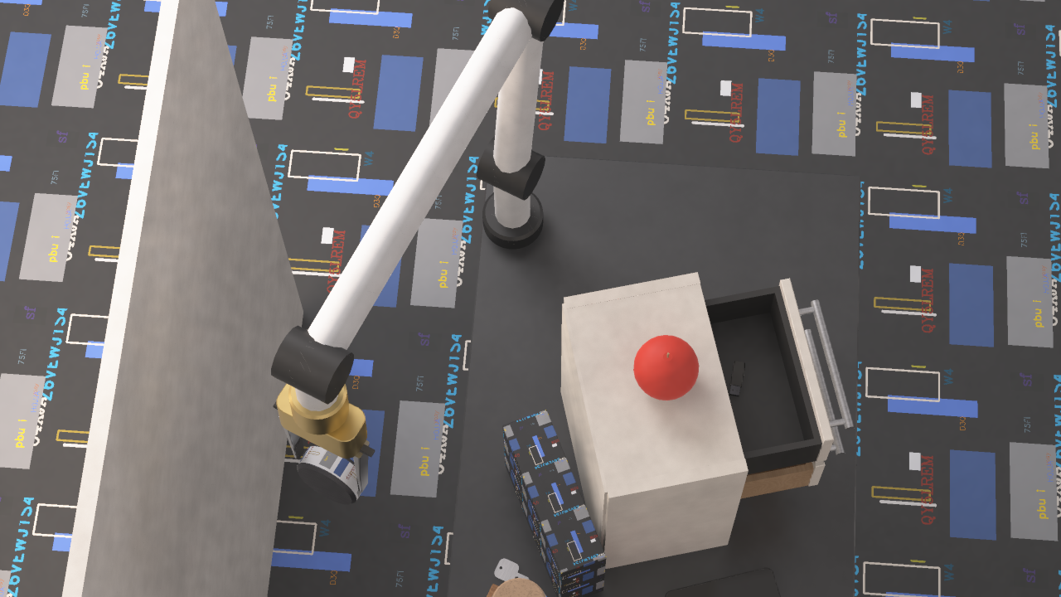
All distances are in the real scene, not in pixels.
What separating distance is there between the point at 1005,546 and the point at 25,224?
174.8 centimetres

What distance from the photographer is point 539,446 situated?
101.48 inches

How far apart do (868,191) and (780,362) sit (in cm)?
113.2

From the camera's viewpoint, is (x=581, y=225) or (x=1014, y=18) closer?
(x=581, y=225)

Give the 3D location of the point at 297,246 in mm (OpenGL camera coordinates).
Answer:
(-402, 90, -3595)

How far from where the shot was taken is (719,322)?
2.584 metres

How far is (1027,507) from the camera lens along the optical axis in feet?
11.158

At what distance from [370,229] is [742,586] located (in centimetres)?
71.6

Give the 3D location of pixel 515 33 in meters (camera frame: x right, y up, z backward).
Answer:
(-0.017, 0.304, -2.391)

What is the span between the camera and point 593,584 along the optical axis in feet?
8.588

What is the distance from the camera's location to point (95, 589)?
2.186m

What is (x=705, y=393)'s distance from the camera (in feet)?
8.033

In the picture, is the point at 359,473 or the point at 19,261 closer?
the point at 359,473

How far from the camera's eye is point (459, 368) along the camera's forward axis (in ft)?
11.497

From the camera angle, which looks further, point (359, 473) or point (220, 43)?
point (220, 43)

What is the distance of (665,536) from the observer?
259.7 centimetres

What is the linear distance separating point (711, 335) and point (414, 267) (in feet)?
3.872
